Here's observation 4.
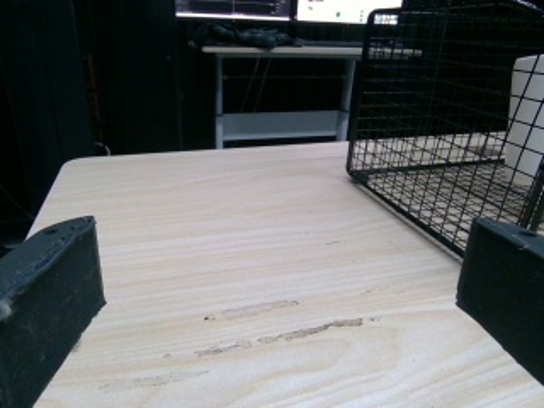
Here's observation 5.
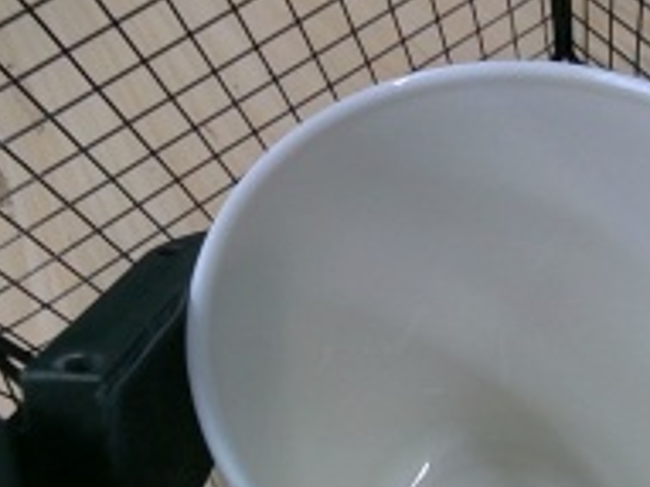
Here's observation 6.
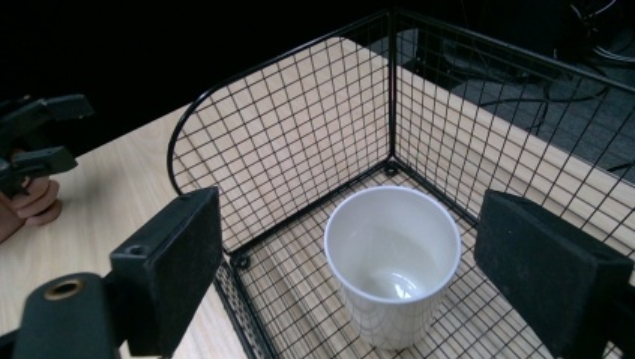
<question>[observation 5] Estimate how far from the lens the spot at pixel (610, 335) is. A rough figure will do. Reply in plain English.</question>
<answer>10 cm.</answer>
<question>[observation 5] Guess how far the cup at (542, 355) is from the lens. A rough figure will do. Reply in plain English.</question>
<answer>It's 11 cm away.</answer>
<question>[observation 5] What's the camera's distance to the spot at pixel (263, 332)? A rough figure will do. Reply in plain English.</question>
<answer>Around 8 cm.</answer>
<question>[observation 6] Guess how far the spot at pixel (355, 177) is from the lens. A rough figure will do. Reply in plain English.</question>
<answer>It's about 34 cm away.</answer>
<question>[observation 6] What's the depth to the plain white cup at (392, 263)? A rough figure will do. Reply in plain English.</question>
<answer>Approximately 26 cm.</answer>
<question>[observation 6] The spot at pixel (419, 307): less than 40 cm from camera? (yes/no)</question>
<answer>Yes</answer>
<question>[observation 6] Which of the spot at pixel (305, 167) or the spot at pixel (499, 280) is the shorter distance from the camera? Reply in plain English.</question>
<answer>The spot at pixel (499, 280) is nearer.</answer>
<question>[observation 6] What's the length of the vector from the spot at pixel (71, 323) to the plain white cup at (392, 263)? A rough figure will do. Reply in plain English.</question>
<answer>Close to 24 cm.</answer>
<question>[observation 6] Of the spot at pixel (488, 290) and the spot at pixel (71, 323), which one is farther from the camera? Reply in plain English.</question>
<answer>The spot at pixel (488, 290), I'd say.</answer>
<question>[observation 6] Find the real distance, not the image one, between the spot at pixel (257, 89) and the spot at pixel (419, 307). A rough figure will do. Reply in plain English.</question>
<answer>About 42 cm apart.</answer>
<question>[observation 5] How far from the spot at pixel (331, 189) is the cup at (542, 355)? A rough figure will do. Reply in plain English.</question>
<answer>approx 4 cm</answer>
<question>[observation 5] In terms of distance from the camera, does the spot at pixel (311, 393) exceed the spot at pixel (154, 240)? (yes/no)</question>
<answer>No</answer>
